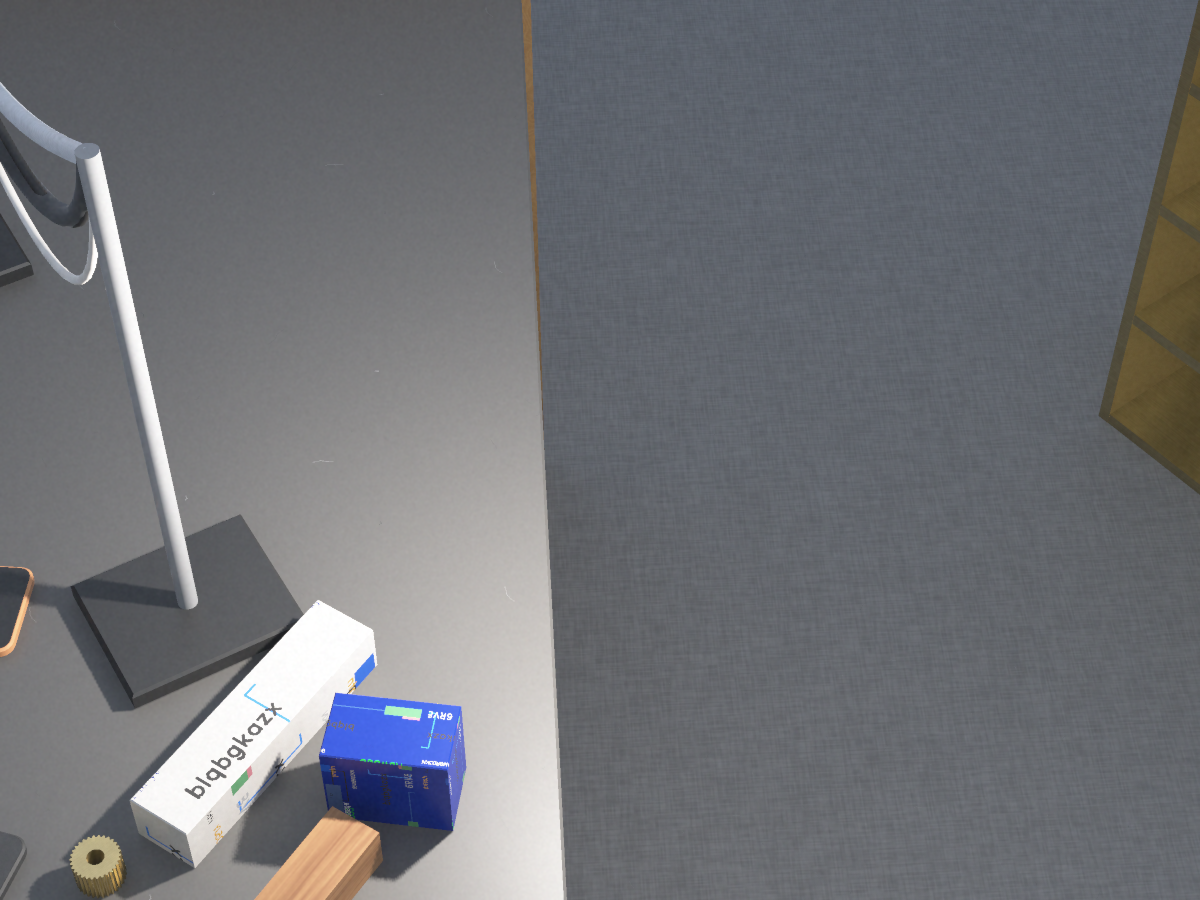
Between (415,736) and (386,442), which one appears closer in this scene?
(415,736)

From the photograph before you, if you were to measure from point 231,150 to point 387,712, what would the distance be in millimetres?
637

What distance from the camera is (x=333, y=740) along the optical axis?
1379 millimetres

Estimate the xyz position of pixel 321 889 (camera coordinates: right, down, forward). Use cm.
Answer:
(-16.7, 26.4, 135.2)

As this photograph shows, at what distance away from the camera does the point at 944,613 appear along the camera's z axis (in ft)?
8.277

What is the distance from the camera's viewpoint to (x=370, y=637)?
1475 mm

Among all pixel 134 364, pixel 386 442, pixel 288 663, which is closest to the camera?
pixel 134 364

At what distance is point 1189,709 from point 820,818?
1.411ft

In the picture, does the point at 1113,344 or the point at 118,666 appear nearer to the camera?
the point at 118,666

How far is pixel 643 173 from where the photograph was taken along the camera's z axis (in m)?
3.019

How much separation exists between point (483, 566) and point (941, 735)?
0.990 meters

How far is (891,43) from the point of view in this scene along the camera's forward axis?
3203mm

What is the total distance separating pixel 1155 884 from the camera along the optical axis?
229.1 centimetres

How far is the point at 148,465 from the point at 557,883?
364 millimetres

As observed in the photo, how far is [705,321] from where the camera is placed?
9.290ft

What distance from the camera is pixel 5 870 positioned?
1.388 metres

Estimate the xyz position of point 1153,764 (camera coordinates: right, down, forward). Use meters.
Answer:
(0.587, 0.333, 2.388)
